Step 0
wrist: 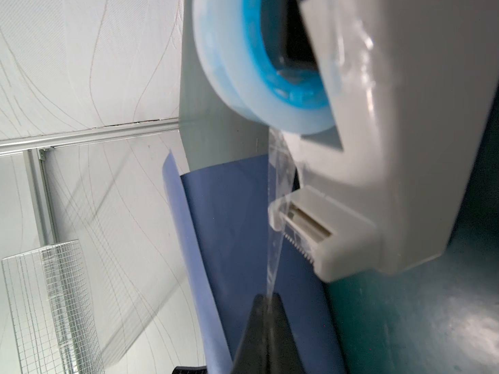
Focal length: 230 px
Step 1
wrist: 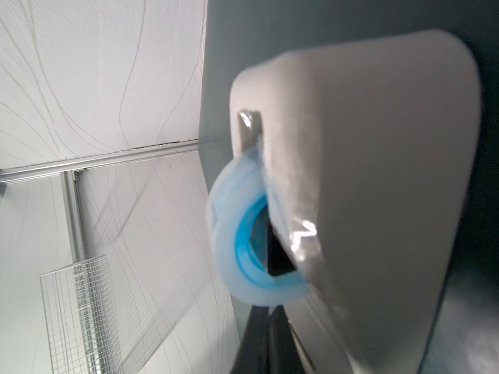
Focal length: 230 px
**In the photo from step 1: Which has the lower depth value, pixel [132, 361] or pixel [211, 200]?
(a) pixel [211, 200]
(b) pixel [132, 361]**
a

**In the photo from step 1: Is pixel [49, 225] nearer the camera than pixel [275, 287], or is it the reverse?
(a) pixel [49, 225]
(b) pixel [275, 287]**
b

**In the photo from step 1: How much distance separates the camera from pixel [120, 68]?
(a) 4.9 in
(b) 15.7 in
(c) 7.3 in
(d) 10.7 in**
b

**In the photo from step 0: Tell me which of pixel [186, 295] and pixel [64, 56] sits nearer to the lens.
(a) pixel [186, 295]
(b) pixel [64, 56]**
b

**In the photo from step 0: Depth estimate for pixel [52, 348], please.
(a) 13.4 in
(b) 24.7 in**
b

